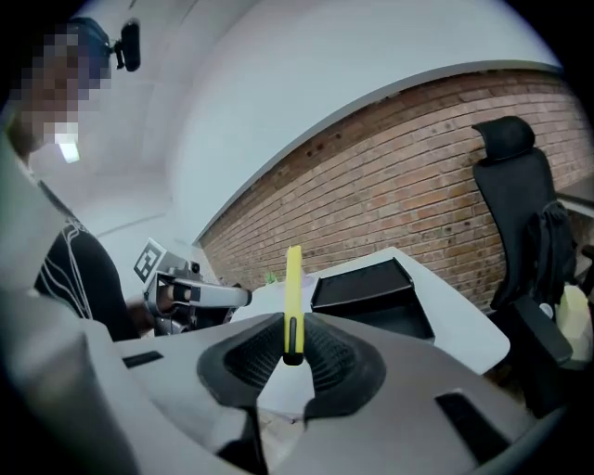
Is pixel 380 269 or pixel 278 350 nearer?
pixel 278 350

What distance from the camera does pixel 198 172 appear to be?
1.14 metres

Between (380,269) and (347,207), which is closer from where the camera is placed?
(380,269)

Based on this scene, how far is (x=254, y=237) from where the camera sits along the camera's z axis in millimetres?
1212

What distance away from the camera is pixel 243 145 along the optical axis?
77.2cm

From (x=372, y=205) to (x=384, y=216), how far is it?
0.08 m

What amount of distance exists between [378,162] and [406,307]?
0.63 meters

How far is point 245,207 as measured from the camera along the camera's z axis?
1.15m

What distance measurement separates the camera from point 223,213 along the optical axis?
137.2cm

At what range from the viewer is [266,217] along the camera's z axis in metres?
1.06

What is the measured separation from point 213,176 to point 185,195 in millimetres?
842

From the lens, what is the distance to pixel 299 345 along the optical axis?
0.10 m

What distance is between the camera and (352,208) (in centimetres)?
71.0

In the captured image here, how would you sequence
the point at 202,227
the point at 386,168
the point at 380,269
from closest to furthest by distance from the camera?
the point at 380,269 < the point at 386,168 < the point at 202,227

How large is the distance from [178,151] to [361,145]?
6.731 ft

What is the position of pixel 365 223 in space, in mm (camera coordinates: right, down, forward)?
(356, -94, 697)

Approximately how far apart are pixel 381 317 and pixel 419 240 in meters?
0.54

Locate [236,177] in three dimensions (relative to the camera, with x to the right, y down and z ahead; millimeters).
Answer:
(-439, -449, 897)

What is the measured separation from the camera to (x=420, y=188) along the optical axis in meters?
0.50

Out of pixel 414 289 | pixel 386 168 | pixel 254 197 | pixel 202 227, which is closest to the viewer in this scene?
pixel 414 289

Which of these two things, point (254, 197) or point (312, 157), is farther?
point (254, 197)

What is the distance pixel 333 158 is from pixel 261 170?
44.0 cm

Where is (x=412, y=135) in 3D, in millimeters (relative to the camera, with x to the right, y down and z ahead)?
(517, -475, 436)
